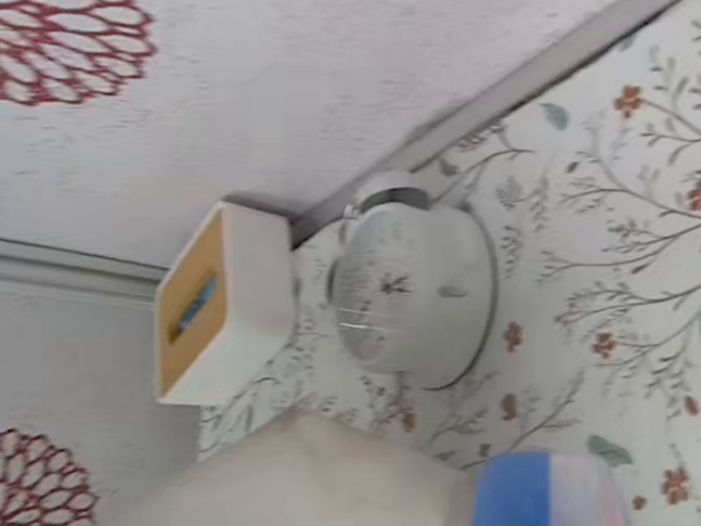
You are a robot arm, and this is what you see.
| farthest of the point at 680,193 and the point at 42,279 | The point at 42,279 |
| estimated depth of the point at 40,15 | 52.1 cm |
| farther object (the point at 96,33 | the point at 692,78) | The point at 96,33 |
